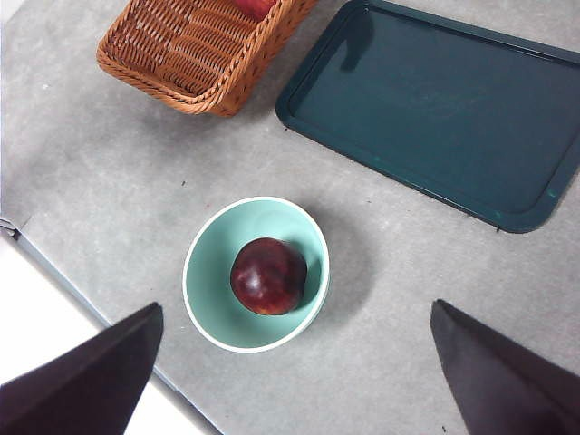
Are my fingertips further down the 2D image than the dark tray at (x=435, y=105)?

Yes.

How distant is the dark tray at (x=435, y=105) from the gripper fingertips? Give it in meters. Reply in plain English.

The Euclidean distance from the gripper fingertips to the dark tray at (x=435, y=105) is 0.302 m.

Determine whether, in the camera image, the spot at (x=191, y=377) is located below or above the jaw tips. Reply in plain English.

In the camera image, the spot at (x=191, y=377) is below the jaw tips.

